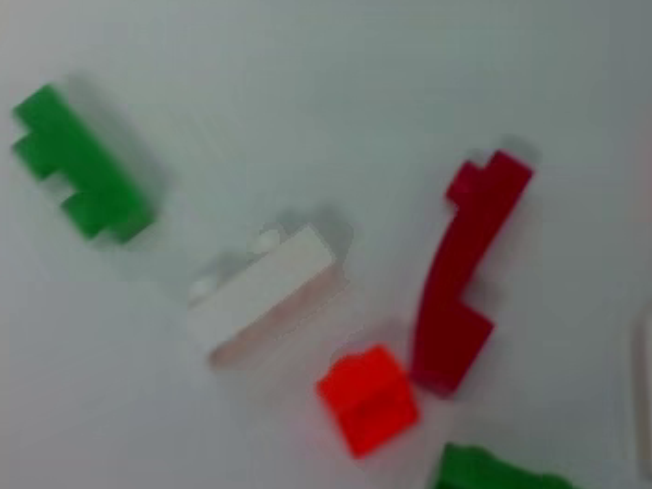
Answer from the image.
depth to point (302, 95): 24.0 cm.
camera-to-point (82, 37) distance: 24.2 cm.
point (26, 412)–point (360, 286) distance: 6.9 cm.
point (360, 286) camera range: 23.0 cm.
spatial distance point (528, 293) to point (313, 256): 4.7 cm.
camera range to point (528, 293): 23.1 cm.
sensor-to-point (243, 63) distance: 24.2 cm.
